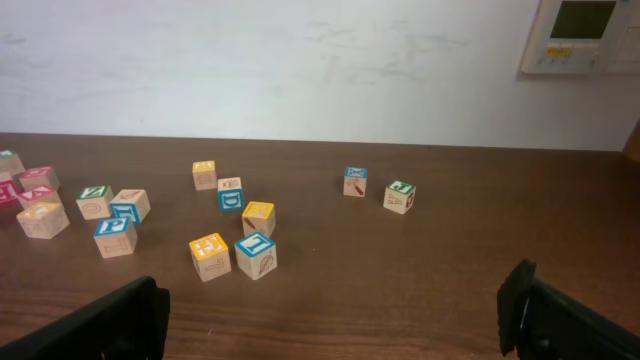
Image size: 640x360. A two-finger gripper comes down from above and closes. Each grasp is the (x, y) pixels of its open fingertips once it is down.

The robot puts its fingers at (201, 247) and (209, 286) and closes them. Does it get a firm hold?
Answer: Yes

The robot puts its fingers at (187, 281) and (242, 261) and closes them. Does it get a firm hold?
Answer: No

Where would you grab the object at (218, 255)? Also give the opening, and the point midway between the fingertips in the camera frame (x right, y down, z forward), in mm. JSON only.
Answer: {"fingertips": [[184, 273], [235, 254]], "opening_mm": 54, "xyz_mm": [-110, 88, 337]}

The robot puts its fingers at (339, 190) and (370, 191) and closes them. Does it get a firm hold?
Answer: Yes

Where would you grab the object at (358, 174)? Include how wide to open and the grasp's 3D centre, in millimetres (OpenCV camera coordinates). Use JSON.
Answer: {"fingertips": [[339, 185], [369, 187]], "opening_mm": 44, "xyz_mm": [55, 12, 483]}

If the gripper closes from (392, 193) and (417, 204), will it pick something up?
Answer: Yes

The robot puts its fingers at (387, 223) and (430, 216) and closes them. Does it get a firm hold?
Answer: No

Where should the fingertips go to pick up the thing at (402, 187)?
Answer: [[377, 198], [419, 206]]

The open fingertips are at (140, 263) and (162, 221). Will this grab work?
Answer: No

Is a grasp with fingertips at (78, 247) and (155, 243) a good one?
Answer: Yes

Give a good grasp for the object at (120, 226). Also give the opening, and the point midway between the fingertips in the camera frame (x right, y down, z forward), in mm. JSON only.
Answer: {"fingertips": [[91, 246], [144, 239]], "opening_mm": 54, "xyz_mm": [-222, 72, 361]}

